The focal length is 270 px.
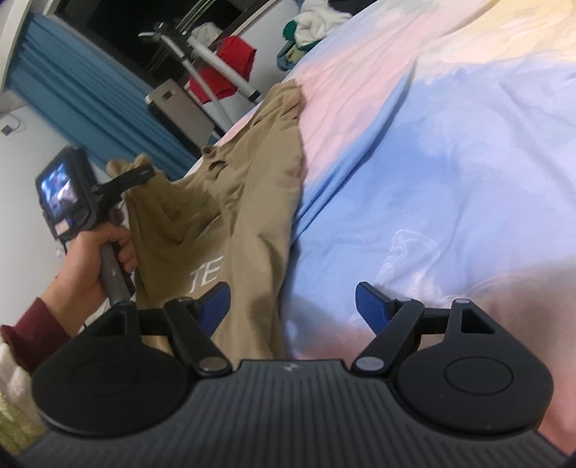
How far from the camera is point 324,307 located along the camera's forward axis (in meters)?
0.170

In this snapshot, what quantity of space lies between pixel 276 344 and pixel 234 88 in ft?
4.399

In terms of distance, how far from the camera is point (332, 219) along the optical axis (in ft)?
0.683

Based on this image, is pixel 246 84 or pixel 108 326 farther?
pixel 246 84

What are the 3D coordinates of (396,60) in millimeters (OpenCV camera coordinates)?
(126, -205, 261)

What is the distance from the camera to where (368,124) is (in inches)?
9.34

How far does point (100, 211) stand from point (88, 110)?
2.228 metres

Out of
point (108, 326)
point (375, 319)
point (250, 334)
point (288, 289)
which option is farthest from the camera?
point (288, 289)

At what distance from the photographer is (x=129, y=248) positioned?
0.248m

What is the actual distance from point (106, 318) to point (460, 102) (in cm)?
25.6

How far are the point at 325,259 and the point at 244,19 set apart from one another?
5.692 ft

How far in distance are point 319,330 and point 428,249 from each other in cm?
8.5

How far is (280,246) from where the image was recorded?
0.693 feet

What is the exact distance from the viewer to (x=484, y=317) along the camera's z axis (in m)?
0.068

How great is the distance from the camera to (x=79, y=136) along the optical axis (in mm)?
1654

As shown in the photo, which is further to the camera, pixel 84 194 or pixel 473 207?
pixel 84 194

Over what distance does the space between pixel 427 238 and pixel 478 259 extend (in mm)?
35

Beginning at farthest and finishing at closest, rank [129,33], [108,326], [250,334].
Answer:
1. [129,33]
2. [250,334]
3. [108,326]

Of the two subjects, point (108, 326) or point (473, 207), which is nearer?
point (108, 326)

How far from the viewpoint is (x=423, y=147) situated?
0.579 ft

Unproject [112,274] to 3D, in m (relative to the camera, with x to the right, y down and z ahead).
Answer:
(-0.179, 0.045, 0.219)

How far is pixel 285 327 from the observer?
18.4cm

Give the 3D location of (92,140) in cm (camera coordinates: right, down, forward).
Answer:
(-172.2, -75.8, 172.8)
